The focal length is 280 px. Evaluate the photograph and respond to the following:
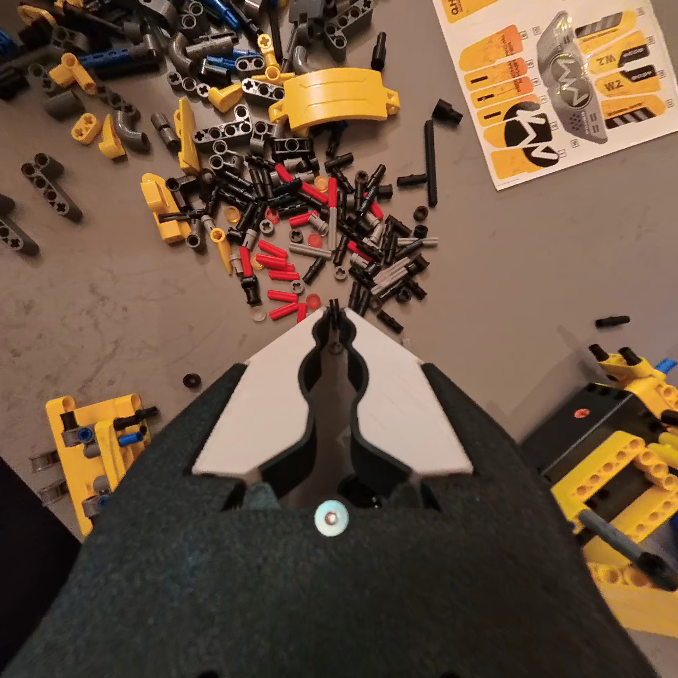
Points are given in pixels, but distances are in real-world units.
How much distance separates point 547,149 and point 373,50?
11.4 cm

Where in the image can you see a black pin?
(333, 310)

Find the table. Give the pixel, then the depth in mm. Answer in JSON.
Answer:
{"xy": [513, 256], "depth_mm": 166}

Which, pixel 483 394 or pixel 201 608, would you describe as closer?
pixel 201 608

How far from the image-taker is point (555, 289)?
16.7 cm

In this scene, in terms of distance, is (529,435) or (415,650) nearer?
(415,650)

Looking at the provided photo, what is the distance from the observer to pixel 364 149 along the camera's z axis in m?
0.161

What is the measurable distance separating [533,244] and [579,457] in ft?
0.380

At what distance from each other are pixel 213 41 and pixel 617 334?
27.7 centimetres

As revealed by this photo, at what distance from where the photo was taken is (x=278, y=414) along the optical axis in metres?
0.078

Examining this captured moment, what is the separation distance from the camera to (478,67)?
16.4 cm

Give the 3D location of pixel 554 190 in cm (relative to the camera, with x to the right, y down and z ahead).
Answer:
(12.7, -8.7, 16.7)

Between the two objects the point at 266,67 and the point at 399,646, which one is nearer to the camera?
the point at 399,646

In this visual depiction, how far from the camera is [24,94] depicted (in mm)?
148

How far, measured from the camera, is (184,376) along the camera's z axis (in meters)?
0.150

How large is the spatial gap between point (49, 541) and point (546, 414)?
0.321 meters

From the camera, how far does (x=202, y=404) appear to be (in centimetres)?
8.0

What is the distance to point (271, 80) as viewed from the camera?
0.493 feet

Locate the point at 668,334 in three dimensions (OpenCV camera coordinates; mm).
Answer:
(198, -3, 171)
